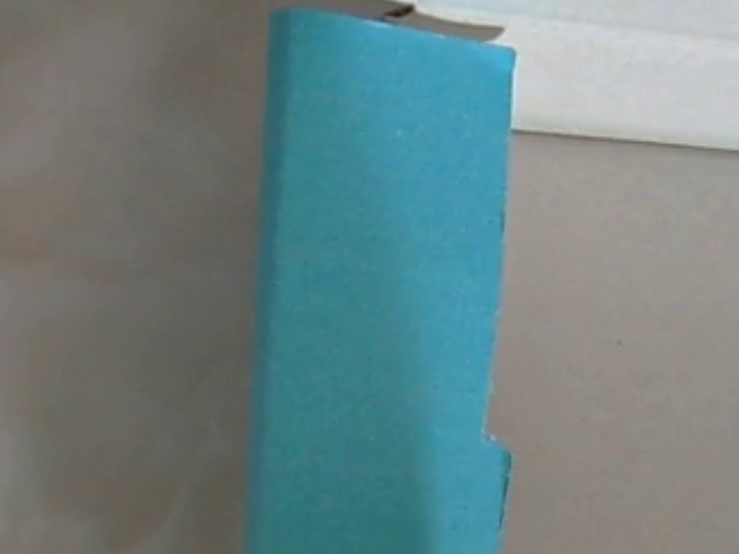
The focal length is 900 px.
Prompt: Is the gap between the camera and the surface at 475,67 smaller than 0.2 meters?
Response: Yes.

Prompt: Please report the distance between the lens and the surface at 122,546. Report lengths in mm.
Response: About 118 millimeters.

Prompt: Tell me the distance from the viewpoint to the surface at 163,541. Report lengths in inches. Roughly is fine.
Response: Its depth is about 5 inches.

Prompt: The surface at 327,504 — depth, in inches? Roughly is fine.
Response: 3 inches, roughly.

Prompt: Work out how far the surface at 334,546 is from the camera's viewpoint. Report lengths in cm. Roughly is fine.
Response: That's 8 centimeters.

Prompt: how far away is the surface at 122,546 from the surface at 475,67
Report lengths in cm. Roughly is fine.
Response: Around 8 centimeters, point to point.

